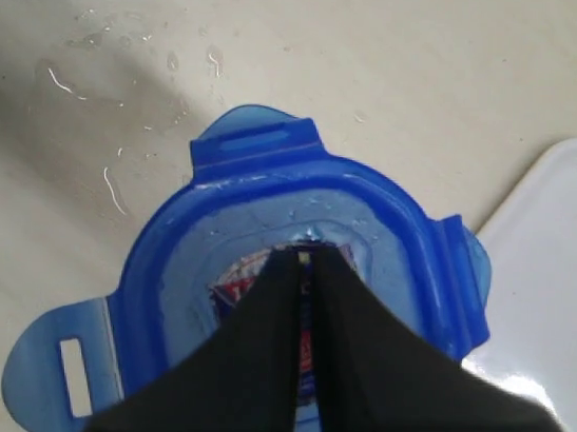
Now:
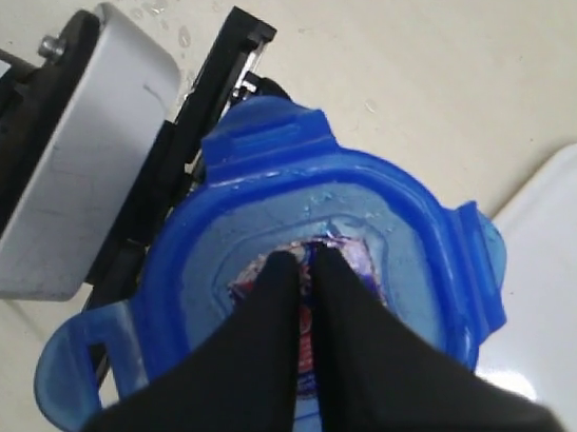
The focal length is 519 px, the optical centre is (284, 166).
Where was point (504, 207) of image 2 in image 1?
[499, 206]
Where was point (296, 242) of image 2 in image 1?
[281, 246]
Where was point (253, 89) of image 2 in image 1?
moved
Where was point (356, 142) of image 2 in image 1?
[345, 150]
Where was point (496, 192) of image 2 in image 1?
[489, 192]
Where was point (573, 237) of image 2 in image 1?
[567, 238]
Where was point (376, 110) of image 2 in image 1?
[363, 121]
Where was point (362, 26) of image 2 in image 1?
[346, 41]
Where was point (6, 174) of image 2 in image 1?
moved
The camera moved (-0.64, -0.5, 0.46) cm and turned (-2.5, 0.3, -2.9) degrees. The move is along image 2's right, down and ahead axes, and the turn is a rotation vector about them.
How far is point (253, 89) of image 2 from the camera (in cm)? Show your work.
Match in image 1: it moved, so can't triangulate
Estimated depth ≈ 17.4 cm
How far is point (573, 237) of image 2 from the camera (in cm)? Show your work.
Match in image 1: (567, 238)
Lens distortion: small
Without the rotation = (567, 238) rotated by (2.5, -0.3, 2.9) degrees = (559, 229)
Shift in x = 559 - 573 = -14 px
Pixels from centre = 559 - 284 = 275 px
Depth = (focal length · move right - pixels from centre · move ahead) / shift = (519 · (-0.64) - 275 · 0.46) / (-14) = (-332.16 - 126.5) / (-14) = -458.66 / (-14) = 32.8 cm
